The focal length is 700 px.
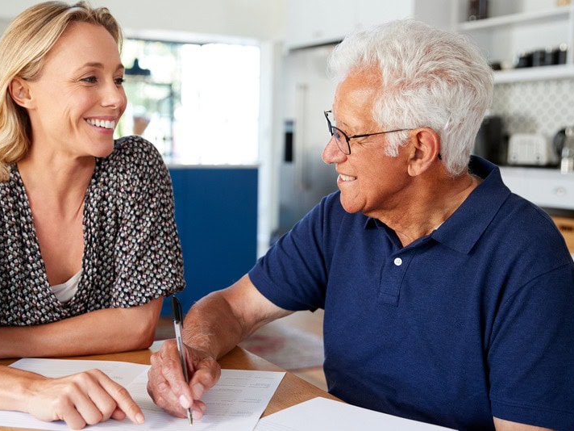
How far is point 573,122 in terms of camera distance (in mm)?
4785

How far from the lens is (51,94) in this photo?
1.52m

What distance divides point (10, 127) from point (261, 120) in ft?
21.8

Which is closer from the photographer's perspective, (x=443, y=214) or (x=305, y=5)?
(x=443, y=214)

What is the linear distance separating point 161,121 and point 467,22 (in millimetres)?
3862

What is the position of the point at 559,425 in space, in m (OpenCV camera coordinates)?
(0.41, 0.32, 1.08)

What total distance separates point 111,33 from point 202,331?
0.75 meters

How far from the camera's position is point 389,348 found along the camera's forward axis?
4.37 feet

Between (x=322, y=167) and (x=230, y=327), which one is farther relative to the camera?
(x=322, y=167)

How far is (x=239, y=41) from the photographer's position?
7.86 meters

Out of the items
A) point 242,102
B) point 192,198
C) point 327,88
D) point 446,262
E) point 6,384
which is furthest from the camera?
point 242,102

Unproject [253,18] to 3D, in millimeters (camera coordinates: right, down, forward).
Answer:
(-366, -2153, 7673)

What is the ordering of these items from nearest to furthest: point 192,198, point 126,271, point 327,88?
point 126,271 → point 192,198 → point 327,88

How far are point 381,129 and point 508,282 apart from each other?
351 millimetres

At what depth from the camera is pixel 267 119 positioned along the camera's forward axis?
8.03 meters

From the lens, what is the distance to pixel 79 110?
153cm

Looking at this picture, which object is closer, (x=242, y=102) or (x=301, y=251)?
(x=301, y=251)

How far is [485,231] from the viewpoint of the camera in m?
1.24

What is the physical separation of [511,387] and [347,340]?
38 centimetres

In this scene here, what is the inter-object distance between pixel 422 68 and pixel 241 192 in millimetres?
3458

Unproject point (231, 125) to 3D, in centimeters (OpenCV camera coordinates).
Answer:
(-65, -106, 825)

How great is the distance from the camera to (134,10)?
700cm

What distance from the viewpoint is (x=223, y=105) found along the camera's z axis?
26.9 feet
